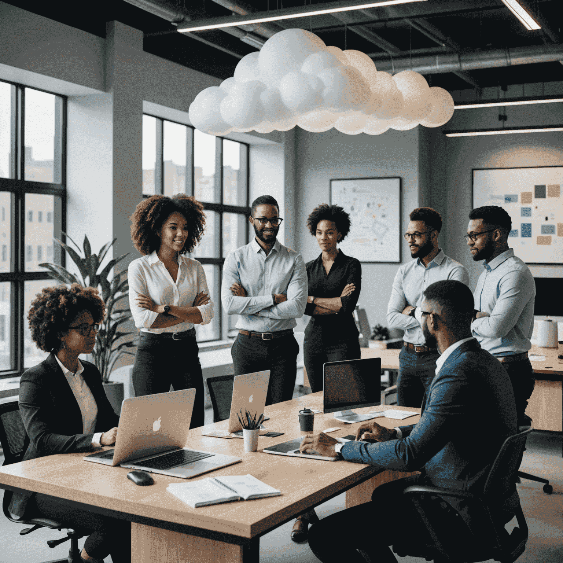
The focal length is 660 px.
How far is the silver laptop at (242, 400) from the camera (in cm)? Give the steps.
Opposite edges: (264, 370), (226, 438)
True size: about 33.7 cm
Size in pixels = sqrt((264 - 226)^2 + (438 - 370)^2) = 78 px
Depth = focal length * true size / size in pixels = 660 * 33.7 / 78 = 285.2 cm
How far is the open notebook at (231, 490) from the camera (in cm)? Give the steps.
Opposite edges: (166, 489), (280, 493)
True size: about 35.8 cm
Size in pixels = sqrt((280 - 166)^2 + (493 - 489)^2) = 114 px
Depth = focal length * true size / size in pixels = 660 * 35.8 / 114 = 207.3 cm
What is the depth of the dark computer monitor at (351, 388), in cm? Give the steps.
Opposite edges: (323, 385), (380, 385)
True size: about 28.2 cm
Size in pixels = 380 - 323 = 57 px
Depth = focal length * true size / size in pixels = 660 * 28.2 / 57 = 326.5 cm
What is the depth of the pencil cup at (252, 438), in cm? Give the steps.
Opposite edges: (251, 429), (251, 451)
True size: about 8.8 cm
Size in pixels = 451 - 429 = 22 px
Depth = focal length * true size / size in pixels = 660 * 8.8 / 22 = 264.0 cm
